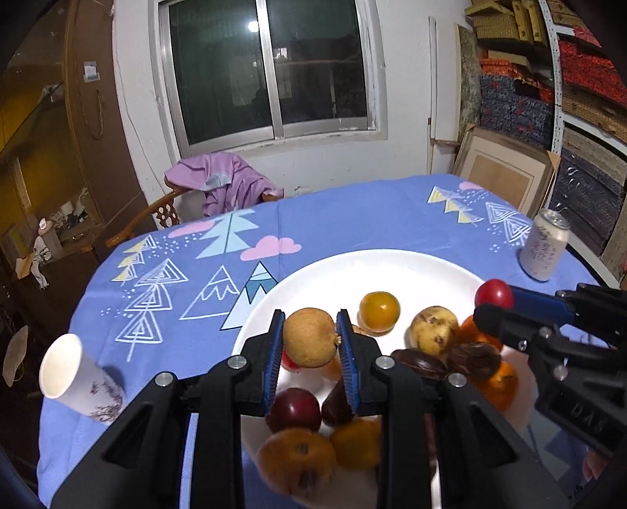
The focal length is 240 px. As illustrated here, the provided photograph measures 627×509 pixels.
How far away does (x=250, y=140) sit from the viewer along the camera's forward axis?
1.18m

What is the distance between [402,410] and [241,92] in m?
1.39

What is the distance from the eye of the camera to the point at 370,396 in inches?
2.58

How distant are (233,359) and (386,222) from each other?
33.8cm

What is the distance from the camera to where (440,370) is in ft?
0.44

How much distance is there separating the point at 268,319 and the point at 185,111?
1.34m

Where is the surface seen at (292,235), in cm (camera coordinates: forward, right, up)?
(36.1, -2.7, 3.4)

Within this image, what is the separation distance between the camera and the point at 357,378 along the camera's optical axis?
7.3 centimetres

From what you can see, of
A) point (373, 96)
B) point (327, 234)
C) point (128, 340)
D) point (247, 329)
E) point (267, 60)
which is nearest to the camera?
point (247, 329)

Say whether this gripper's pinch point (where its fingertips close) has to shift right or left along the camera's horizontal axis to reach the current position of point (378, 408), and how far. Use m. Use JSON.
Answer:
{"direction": "right", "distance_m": 0.022}

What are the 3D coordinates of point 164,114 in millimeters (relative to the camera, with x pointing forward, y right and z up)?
(903, -743, 735)

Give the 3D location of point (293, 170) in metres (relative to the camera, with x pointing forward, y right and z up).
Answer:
(1.201, -0.084, 0.458)

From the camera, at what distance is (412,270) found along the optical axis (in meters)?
0.25

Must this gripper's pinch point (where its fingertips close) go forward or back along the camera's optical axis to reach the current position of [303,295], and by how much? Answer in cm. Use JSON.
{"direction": "forward", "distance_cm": 10.5}

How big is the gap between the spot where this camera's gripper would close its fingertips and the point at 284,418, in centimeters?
6.6

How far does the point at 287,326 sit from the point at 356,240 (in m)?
0.25

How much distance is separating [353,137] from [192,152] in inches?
35.30

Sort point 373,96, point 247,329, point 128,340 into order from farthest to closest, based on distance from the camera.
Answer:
point 373,96 → point 128,340 → point 247,329

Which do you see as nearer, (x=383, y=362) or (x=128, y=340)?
(x=383, y=362)

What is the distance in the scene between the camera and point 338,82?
105.9 centimetres

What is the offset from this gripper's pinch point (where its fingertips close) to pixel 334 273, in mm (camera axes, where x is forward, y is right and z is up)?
(121, 26, 19)

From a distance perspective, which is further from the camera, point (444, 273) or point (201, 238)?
point (201, 238)

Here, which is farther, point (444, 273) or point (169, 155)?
point (169, 155)

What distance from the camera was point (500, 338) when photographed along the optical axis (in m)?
0.09

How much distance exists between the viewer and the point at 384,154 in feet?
4.00

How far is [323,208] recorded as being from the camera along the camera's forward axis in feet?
1.35

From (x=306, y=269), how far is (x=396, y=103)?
1258 millimetres
